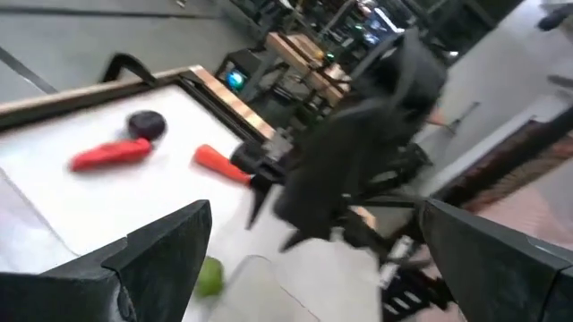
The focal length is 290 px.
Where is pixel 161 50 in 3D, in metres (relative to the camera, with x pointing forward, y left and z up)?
(2.817, 1.248, 1.111)

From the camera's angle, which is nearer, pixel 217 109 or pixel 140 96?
pixel 140 96

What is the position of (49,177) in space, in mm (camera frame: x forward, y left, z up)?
(394, 329, -19)

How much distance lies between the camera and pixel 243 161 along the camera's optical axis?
31.9 centimetres

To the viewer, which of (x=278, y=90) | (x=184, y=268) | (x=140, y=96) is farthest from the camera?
(x=278, y=90)

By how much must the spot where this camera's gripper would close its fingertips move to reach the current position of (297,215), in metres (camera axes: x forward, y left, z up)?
(0.154, 0.002, -0.027)

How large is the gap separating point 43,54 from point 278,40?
151.5cm

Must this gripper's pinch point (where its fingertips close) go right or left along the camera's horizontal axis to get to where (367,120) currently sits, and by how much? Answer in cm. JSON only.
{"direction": "right", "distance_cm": 4.8}

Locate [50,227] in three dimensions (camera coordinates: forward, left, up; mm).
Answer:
(356, 296, -79)

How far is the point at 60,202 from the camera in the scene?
38.2cm

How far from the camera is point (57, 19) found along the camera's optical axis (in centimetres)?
212.9

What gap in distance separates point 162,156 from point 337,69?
221.2 cm

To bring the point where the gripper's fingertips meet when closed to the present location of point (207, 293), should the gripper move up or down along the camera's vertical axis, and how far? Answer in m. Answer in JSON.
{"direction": "down", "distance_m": 0.165}

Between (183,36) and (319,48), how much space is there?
168.1 centimetres

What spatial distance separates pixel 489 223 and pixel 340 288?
61.1cm

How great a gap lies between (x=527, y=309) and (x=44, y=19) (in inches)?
112.78

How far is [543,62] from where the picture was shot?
4.487 metres

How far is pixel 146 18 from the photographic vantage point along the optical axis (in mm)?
3077

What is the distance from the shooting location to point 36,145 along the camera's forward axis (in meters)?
0.411

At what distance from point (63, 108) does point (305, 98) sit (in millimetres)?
2826

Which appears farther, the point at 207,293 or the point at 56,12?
the point at 56,12

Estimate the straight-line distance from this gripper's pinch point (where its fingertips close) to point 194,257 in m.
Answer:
0.045

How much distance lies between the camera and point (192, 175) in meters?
0.574

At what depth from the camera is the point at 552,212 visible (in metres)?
2.237

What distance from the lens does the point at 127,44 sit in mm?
2513

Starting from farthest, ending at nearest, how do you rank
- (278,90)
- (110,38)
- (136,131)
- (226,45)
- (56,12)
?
1. (226,45)
2. (278,90)
3. (110,38)
4. (56,12)
5. (136,131)

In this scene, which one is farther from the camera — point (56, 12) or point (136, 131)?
point (56, 12)
